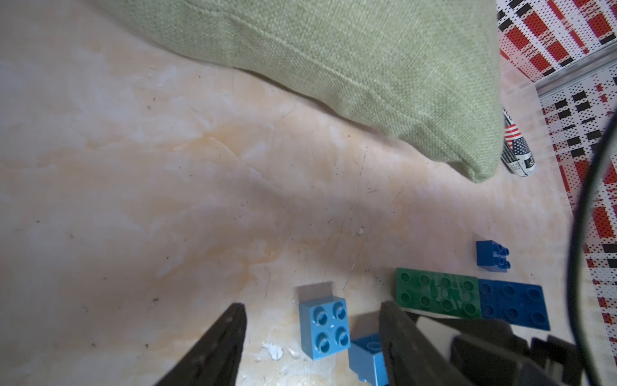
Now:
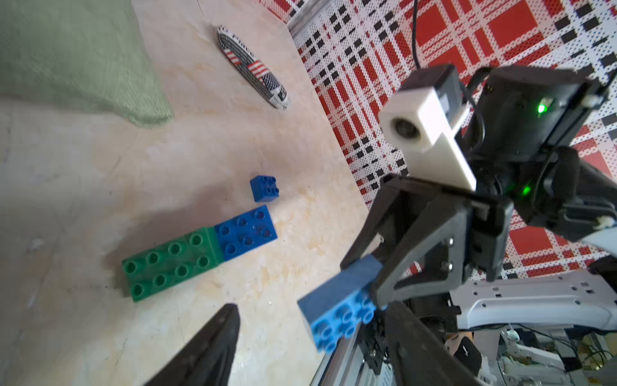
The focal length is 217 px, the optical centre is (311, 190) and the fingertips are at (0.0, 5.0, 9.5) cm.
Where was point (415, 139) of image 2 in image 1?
out of view
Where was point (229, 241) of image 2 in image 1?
[488, 301]
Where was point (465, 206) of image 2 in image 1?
out of view
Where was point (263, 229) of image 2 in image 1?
[534, 311]
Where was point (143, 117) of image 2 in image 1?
[480, 174]
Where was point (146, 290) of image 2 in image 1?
[411, 301]
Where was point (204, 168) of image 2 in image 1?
[445, 215]
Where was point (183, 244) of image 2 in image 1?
[453, 282]
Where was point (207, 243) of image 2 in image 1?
[475, 293]
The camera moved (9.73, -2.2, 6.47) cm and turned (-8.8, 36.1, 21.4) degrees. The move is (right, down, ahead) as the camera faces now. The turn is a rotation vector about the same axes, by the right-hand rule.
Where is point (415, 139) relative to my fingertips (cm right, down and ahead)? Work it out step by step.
Match in image 1: out of view, so can't triangulate
Depth ≈ 13.8 cm
Right of the camera ≈ 6.6 cm
Down from the camera ≈ -3.0 cm
Offset = (right, down, depth) - fingertips = (6.6, -3.0, 13.8) - (0.0, 5.0, 9.5) = (6.6, -8.0, 4.3) cm
Would closing now pinch that exact spot? no
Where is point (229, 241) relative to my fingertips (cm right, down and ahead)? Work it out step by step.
Match in image 1: (488, 301)
Lens distortion: small
With the camera's turn undone = (488, 301) rotated by (8.8, -36.1, -21.4) degrees = (336, 210)
Disparity in x = 336 - 229 = 107 px
Pixels from centre = 336 - 311 = 25 px
Depth = (focal length × move right - pixels from centre × move ahead) / disparity = (217 × 9.73 - 25 × 6.47) / 107 = (2111.41 - 161.75) / 107 = 1949.66 / 107 = 18.2 cm
Right of the camera ≈ -6.9 cm
Down from the camera ≈ 4.0 cm
Offset = (right, down, depth) - fingertips = (-6.9, 4.0, 18.2) - (0.0, 5.0, 9.5) = (-6.9, -1.0, 8.7) cm
Would closing now pinch that exact spot? no
